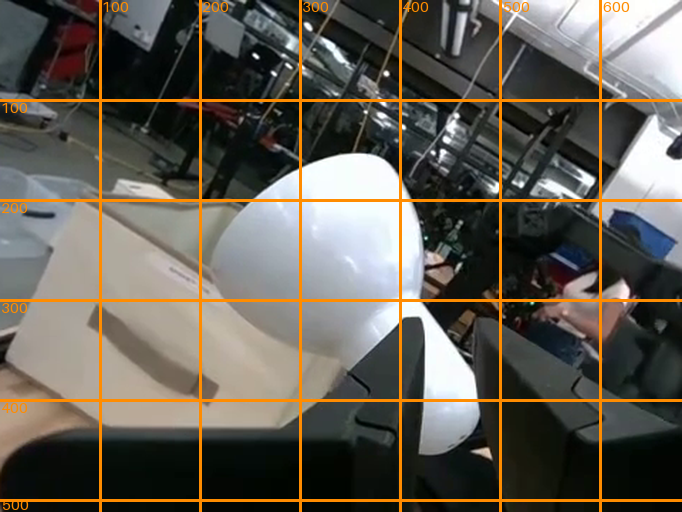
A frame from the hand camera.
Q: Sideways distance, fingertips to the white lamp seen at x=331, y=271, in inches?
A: 1.9in to the left
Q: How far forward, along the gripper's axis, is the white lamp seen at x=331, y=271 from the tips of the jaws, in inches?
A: around 4.8in
